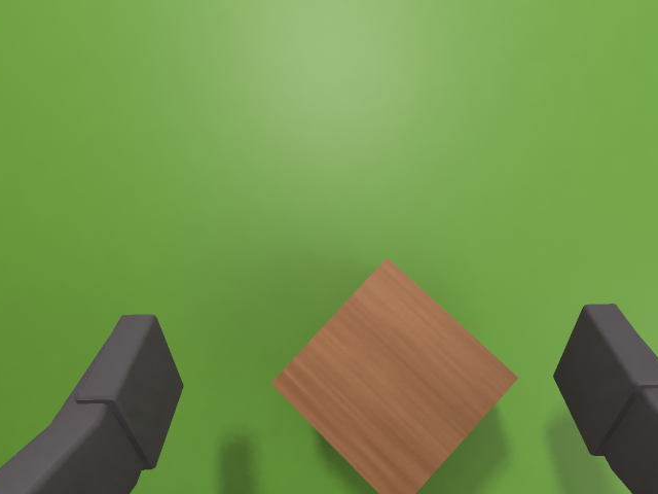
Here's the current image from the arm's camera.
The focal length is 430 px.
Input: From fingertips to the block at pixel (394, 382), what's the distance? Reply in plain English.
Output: Close to 0.4 in.
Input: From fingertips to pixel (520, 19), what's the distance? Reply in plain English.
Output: Close to 4.9 in.
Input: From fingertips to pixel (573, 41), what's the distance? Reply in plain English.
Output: Close to 4.9 in.
